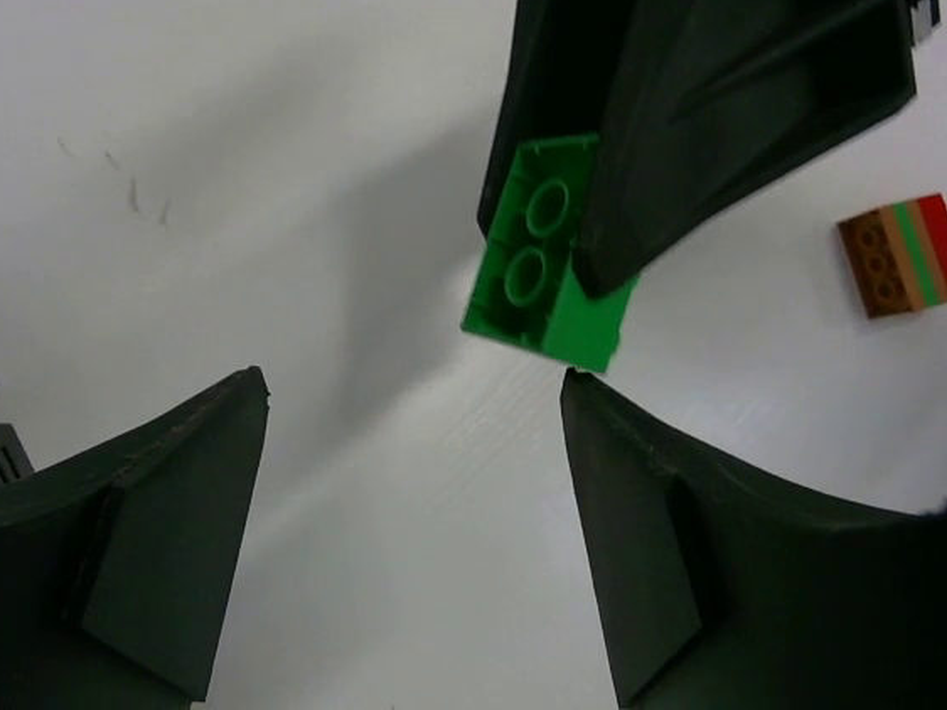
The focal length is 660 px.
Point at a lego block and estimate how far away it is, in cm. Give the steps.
Pixel: (904, 253)
Edge pixels: (889, 206), (923, 307)
Apparent size = sqrt((923 - 889)^2 + (307 - 206)^2) = 107 px
Physical size: about 6.0 cm
Depth = focal length * physical size / apparent size = 660 * 6.0 / 107 = 37.0 cm
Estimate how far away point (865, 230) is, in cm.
38.8
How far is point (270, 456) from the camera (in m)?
0.313
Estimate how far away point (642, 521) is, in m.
0.093
